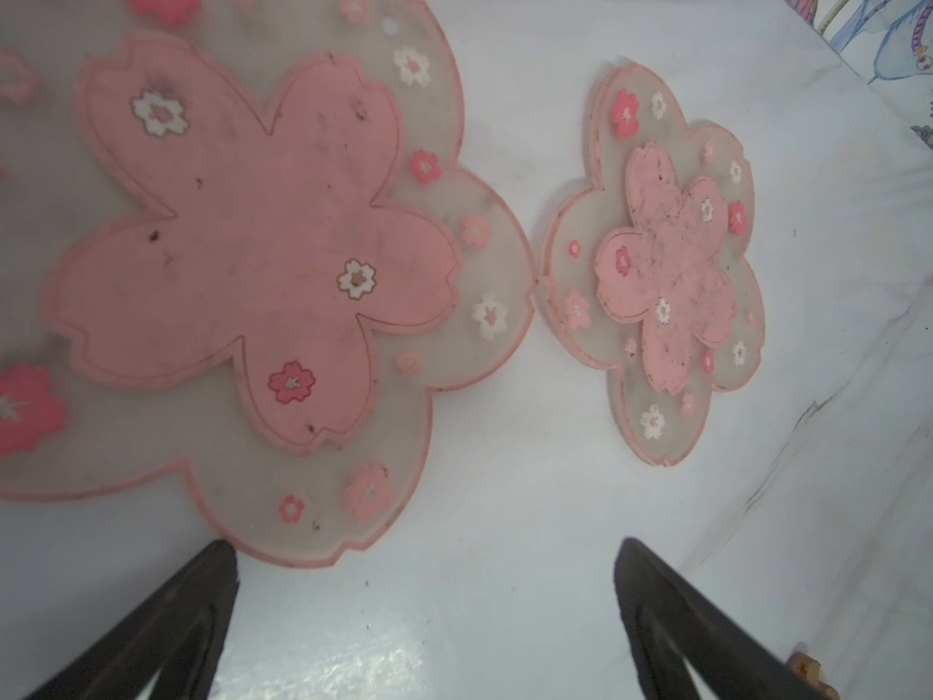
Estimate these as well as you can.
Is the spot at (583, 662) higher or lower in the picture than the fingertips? lower
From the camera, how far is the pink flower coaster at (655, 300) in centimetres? 17.0
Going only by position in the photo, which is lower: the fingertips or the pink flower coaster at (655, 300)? the fingertips
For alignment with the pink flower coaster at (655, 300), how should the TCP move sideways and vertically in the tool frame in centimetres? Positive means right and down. 10.1, -2.6
